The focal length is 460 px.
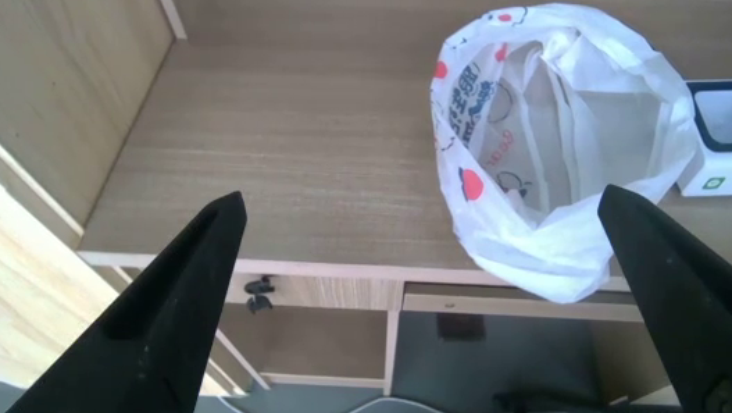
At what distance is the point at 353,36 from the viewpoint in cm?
61.4

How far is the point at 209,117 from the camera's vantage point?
0.527 meters

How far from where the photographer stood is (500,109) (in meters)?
0.526

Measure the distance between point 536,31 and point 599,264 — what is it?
279 mm

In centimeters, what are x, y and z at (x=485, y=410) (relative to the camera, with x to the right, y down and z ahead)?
(26.3, 44.9, 97.8)

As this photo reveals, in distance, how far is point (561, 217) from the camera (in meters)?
0.338

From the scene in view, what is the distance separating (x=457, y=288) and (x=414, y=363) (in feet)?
2.019

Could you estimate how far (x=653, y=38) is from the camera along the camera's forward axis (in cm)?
61.7

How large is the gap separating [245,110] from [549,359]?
2.945 ft

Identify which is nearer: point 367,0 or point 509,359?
point 367,0

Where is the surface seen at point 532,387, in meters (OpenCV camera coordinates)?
(0.379, 0.410, 1.007)

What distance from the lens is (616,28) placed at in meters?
0.483

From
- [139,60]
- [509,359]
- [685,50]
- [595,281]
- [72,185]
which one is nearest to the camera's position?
[595,281]

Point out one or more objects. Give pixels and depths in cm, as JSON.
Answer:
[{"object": "bag", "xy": [559, 146], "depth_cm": 49.5}]

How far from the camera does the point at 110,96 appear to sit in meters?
0.481

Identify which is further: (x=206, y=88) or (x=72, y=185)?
(x=206, y=88)

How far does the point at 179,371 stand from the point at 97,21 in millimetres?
484

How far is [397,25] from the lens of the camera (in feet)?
2.062
